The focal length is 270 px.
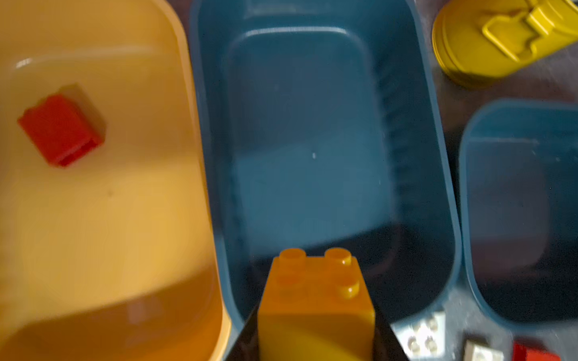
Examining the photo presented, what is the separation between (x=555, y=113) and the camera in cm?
20.7

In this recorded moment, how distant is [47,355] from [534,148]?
45.6 centimetres

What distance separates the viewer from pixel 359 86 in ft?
0.810

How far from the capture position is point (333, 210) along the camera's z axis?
0.239 m

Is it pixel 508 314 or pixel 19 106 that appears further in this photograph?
pixel 19 106

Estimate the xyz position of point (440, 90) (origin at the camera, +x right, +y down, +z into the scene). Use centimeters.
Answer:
(15.7, -8.7, 26.1)

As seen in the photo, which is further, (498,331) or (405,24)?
(498,331)

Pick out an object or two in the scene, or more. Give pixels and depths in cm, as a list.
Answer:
- orange-yellow container (79, 237): 22.0 cm
- yellow brick (316, 321): 7.5 cm

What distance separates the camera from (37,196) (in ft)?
0.717

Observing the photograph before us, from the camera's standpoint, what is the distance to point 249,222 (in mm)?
228

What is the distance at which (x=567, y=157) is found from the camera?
0.880 ft

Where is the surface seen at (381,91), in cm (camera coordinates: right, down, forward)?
(8.7, -7.7, 23.9)

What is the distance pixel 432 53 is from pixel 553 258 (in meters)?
0.237

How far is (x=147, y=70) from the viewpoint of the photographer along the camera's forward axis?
0.229m

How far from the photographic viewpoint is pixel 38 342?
0.211 meters

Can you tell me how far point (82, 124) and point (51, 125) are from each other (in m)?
0.019

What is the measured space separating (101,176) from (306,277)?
20.4 centimetres

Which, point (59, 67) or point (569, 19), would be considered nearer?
point (569, 19)
